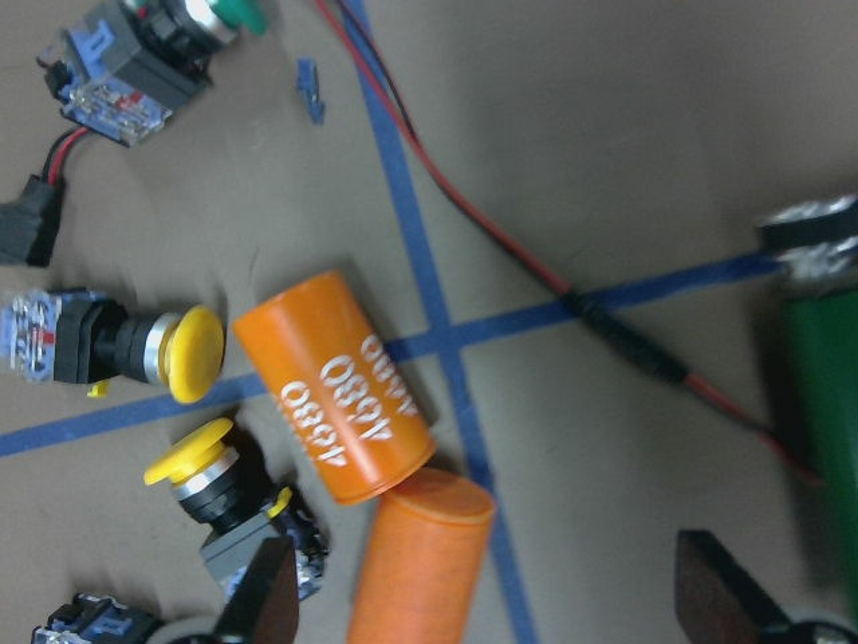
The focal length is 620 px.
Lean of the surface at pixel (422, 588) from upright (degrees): 88
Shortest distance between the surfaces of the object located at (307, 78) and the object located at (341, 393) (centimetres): 6
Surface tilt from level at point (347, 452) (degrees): 5
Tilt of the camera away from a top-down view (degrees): 6
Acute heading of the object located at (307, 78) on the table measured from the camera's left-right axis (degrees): 78
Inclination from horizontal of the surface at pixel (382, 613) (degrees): 25
